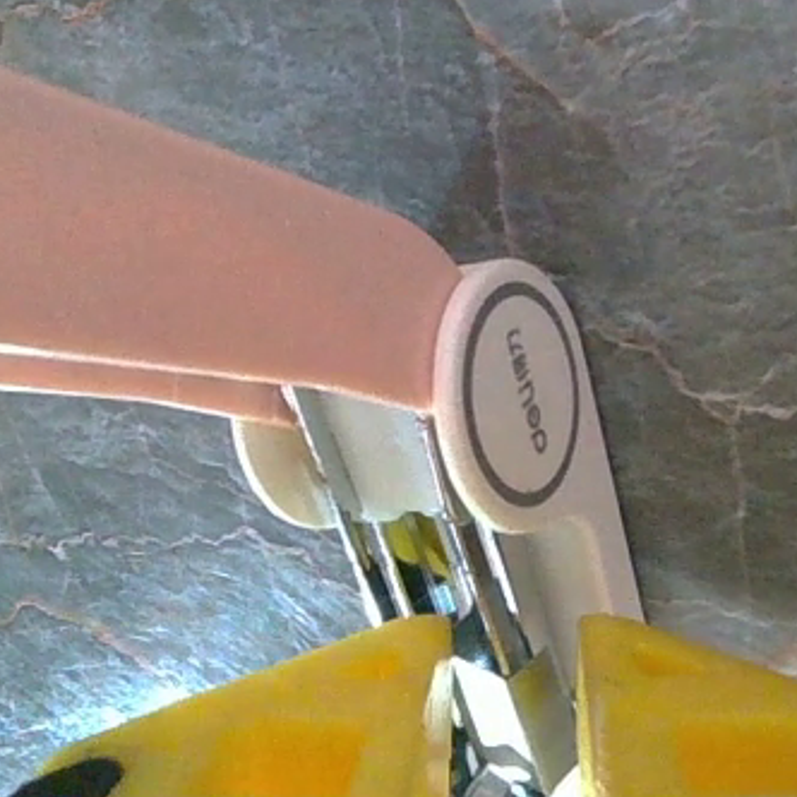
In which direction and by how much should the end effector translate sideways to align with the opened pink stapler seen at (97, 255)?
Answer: 1.0 inches left
